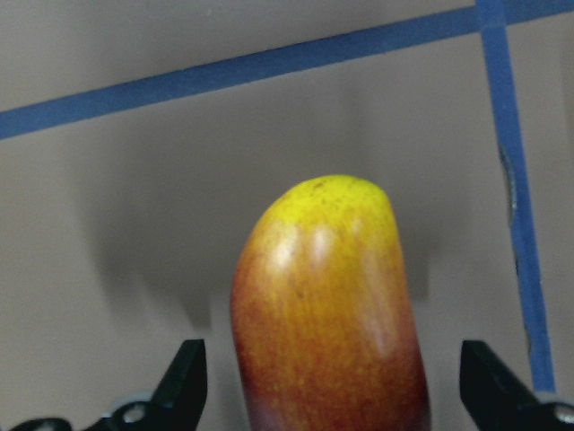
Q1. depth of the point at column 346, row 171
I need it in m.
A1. around 0.175 m

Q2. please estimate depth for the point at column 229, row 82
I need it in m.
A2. around 0.165 m

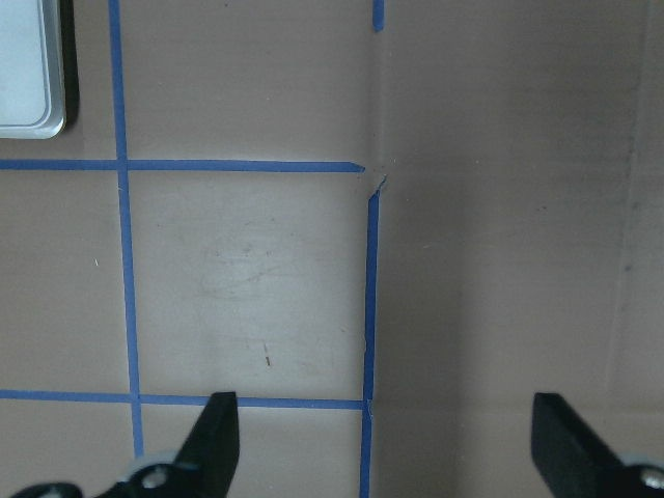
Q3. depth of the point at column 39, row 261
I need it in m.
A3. around 0.471 m

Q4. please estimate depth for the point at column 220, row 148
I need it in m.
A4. around 0.447 m

